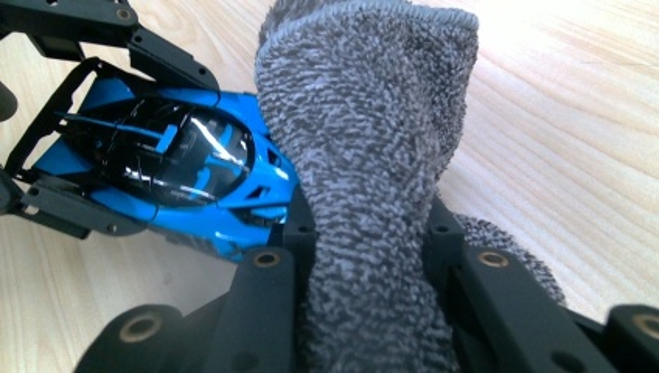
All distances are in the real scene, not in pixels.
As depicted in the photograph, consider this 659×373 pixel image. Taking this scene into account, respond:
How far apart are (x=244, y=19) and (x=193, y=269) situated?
203 millimetres

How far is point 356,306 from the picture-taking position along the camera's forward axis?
0.208 feet

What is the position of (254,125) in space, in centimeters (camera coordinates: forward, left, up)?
(13.2, 2.9, 2.4)

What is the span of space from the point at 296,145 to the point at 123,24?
0.344 ft

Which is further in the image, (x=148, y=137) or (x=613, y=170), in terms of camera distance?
(x=613, y=170)

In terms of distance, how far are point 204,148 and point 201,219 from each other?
2.7cm

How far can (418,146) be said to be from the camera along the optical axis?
0.081 m

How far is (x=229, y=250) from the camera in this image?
12.3cm

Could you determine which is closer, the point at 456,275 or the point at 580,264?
the point at 456,275

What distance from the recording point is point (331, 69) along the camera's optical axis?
3.38 inches

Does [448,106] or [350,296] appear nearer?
[350,296]

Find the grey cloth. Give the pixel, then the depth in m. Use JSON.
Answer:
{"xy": [366, 156], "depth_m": 0.078}

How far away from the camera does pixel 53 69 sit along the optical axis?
1.067 feet

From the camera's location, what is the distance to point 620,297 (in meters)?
0.129

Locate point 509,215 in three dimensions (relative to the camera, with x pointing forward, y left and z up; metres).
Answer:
(0.153, -0.082, -0.013)

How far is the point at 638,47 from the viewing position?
17.2 centimetres

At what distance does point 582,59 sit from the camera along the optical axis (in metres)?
0.177

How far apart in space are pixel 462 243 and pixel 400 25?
0.058m
